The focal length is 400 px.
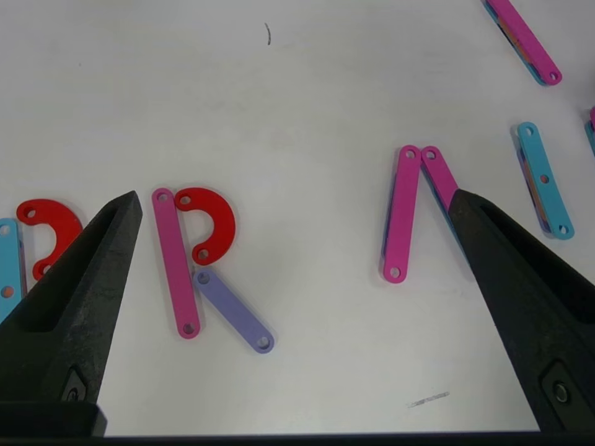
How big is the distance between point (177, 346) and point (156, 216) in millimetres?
110

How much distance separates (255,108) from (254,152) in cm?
4.6

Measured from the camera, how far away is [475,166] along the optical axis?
407 millimetres

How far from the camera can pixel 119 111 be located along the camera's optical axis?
0.362 m

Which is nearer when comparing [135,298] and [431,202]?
[135,298]

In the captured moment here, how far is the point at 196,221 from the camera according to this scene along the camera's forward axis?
1.139 feet

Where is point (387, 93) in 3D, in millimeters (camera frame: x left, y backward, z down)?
(-91, -417, -134)

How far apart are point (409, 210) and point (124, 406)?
11.31 inches

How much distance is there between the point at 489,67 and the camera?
448 millimetres

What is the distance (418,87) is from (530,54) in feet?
0.429

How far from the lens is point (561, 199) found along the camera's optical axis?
1.296 ft

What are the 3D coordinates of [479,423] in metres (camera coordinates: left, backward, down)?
(-0.147, -0.336, 0.163)

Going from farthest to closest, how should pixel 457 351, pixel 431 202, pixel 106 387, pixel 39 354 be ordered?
pixel 431 202, pixel 457 351, pixel 106 387, pixel 39 354

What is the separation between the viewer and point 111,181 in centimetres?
34.3

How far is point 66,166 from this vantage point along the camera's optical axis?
0.342 meters

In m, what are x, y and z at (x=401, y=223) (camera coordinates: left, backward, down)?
(-0.091, -0.363, 0.000)

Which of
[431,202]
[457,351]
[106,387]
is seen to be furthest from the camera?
[431,202]

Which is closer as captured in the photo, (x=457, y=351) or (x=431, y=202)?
(x=457, y=351)

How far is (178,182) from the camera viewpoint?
35.4cm

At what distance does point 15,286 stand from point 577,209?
0.511 metres

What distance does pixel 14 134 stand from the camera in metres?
0.344

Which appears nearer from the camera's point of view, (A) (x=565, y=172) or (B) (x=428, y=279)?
(B) (x=428, y=279)

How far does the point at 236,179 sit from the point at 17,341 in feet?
0.984
